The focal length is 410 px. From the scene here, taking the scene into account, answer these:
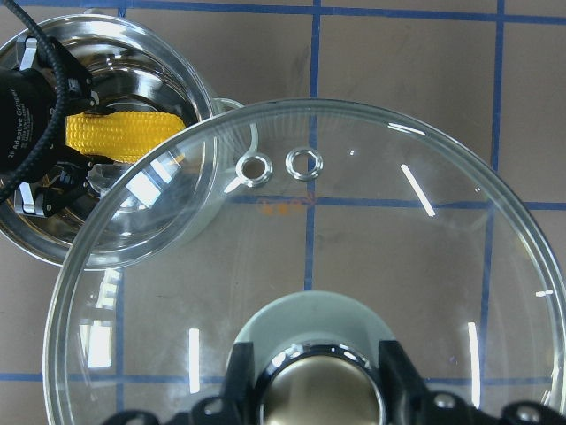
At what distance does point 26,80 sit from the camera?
11.18 inches

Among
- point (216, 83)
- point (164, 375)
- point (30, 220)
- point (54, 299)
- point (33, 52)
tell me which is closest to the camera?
point (54, 299)

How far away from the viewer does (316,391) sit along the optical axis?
131 mm

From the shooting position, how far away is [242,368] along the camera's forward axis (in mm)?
134

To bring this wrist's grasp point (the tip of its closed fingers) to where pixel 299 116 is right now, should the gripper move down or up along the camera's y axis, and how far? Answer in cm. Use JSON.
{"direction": "up", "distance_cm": 10.5}

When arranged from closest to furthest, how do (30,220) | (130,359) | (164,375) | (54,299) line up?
(54,299), (130,359), (164,375), (30,220)

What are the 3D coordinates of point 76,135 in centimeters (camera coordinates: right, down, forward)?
(-21.9, -7.7, 42.1)

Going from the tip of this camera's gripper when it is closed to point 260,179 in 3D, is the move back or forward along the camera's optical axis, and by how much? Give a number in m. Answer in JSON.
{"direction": "forward", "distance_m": 0.078}

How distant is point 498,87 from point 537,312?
40.3cm

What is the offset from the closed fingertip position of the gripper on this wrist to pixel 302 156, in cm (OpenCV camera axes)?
(-0.3, -8.9, 6.4)

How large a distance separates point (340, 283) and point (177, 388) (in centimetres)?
29.2

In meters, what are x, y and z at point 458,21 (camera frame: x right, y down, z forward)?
(0.214, -0.236, 0.511)

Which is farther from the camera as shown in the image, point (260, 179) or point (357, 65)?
point (357, 65)

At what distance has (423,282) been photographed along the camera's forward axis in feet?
1.678

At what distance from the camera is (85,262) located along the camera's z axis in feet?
0.631

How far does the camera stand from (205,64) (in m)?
0.508

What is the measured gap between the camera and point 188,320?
0.262 metres

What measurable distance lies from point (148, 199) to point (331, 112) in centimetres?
10.1

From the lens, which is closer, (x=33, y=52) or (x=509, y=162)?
(x=33, y=52)

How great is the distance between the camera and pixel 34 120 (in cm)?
27.4

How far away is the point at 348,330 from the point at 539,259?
4.22 inches

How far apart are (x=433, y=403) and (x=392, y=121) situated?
127 mm

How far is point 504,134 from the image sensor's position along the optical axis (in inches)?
20.54

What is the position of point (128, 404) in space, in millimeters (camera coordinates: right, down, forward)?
(-85, 103, 217)

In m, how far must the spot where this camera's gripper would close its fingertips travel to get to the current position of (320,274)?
0.345

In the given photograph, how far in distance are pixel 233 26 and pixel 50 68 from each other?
250 mm

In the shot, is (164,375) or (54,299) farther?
(164,375)
